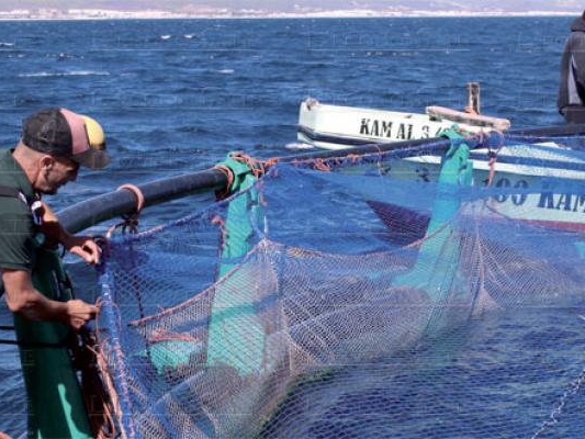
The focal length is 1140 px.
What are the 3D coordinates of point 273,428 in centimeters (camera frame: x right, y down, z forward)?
(-7, 82, 444)

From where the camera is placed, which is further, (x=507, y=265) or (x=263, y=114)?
(x=263, y=114)

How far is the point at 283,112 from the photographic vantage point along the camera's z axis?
30.3m

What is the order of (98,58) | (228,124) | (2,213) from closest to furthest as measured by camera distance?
(2,213) → (228,124) → (98,58)

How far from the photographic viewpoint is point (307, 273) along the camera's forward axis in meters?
4.71

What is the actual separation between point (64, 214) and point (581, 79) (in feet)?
20.0

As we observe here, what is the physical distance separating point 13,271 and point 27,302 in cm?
11

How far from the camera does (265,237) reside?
180 inches

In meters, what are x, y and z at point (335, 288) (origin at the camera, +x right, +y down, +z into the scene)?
(0.18, 0.29, 4.85)

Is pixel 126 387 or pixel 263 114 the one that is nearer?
pixel 126 387

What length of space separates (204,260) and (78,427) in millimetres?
996

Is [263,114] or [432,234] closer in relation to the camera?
[432,234]

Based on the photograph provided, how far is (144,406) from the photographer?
3.56 meters

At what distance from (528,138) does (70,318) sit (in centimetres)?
368

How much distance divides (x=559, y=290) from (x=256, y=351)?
7.45 ft

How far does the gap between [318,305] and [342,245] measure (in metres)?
1.18

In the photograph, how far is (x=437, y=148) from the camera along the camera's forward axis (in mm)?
5964

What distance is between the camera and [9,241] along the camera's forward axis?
10.4 ft

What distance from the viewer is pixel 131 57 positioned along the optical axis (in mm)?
67755

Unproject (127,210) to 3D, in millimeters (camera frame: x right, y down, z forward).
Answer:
(-613, -35, 4223)

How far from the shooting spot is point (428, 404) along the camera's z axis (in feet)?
17.3

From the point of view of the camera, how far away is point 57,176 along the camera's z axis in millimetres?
3458

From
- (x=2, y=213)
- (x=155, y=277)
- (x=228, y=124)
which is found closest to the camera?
(x=2, y=213)
